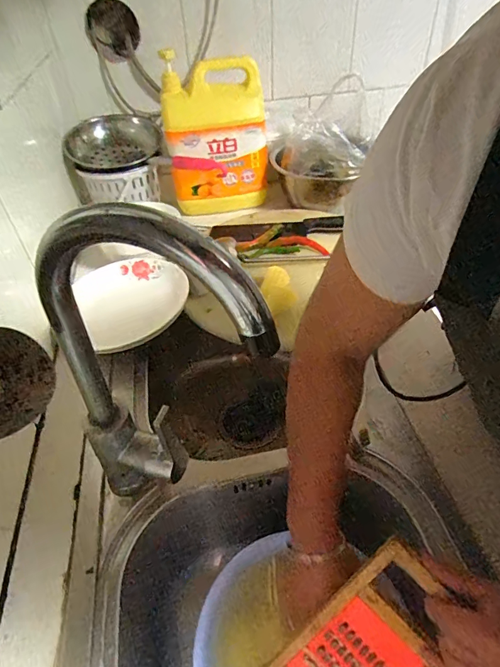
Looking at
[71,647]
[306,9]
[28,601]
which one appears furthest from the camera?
[306,9]

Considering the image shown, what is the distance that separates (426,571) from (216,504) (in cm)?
30.6

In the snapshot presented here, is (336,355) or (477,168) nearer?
(477,168)

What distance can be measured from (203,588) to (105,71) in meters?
0.956

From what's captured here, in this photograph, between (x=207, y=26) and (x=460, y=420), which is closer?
(x=460, y=420)

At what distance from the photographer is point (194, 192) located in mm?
781

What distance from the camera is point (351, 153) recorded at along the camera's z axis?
2.381 ft

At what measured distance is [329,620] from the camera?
0.383m

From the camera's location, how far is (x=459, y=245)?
21.5cm

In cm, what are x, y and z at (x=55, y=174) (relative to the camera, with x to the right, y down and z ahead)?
(-38.9, -31.8, 82.6)

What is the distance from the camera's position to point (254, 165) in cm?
77.2

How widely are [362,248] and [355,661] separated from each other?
1.175 feet

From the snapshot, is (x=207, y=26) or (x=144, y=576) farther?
(x=207, y=26)

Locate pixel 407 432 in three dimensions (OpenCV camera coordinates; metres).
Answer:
(0.178, 0.112, 0.475)

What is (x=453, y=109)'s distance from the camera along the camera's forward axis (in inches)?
8.12

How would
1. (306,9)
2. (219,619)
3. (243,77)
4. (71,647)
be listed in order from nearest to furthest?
(71,647) < (219,619) < (243,77) < (306,9)

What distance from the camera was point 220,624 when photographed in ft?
1.512

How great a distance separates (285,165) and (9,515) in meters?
0.674

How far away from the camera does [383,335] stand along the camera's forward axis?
1.273ft

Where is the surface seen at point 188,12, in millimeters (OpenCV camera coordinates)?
(-126, -662, 847)

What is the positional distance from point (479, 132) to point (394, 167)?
0.055 m

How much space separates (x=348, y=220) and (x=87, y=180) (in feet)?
2.018

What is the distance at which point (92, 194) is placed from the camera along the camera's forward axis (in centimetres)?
78.1
